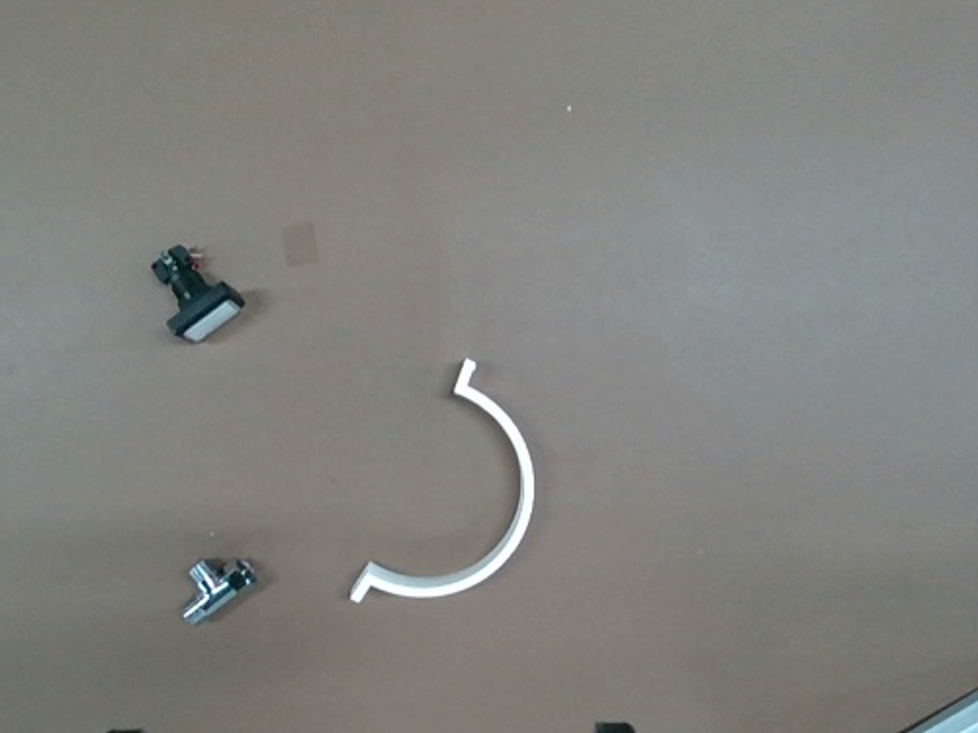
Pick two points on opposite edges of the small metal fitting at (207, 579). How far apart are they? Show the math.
True size ≈ 3.6 cm
Opposite edges: (196, 563), (225, 602)
Size in the image = sqrt((225 - 196)^2 + (602 - 563)^2) = 49 px
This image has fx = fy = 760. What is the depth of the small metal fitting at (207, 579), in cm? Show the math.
Distance = focal length * true size / size in the image = 760 * 3.6 / 49 = 55.8 cm
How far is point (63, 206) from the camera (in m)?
0.55
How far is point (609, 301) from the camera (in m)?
0.56
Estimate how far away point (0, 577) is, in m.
0.57
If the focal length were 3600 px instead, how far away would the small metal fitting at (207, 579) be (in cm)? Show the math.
Distance = focal length * true size / size in the image = 3600 * 3.6 / 49 = 264.5 cm
